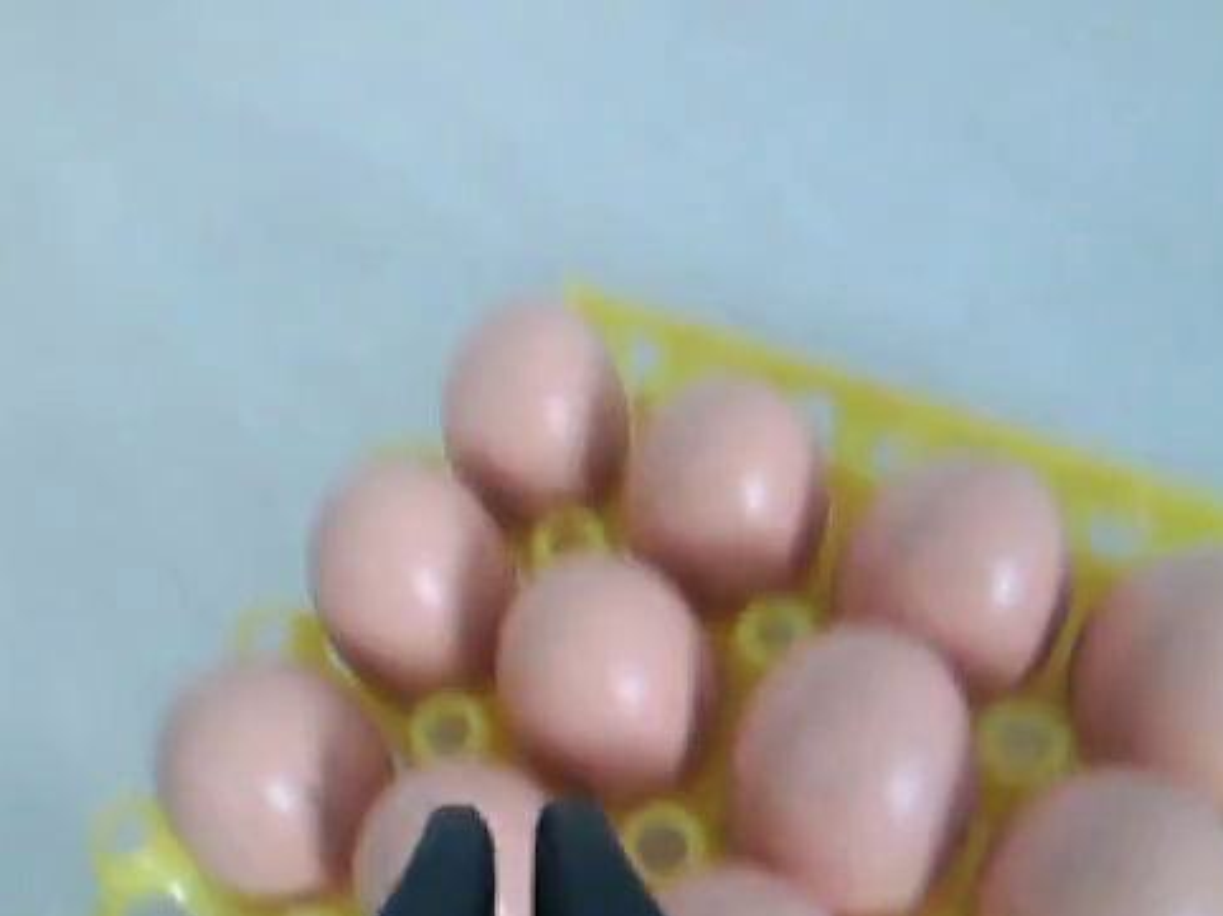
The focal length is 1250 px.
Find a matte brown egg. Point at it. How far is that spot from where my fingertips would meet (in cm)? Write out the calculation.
Where the fingertips would meet: at (512, 888), depth ≈ 12.0 cm
Matte brown egg: at (412, 582), depth ≈ 24.8 cm
Ahead = object depth - fingertip depth = 24.8 - 12.0 = 12.8 cm
Right of the fingertips ≈ -2.1 cm
Down from the fingertips ≈ -2.7 cm
Straight-line distance = √(ahead² + right² + down²) = √(12.8² + (-2.1)² + (-2.7)²) = 13.2 cm
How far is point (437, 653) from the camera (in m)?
0.253
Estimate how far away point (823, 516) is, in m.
0.254
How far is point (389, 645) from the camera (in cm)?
25.3
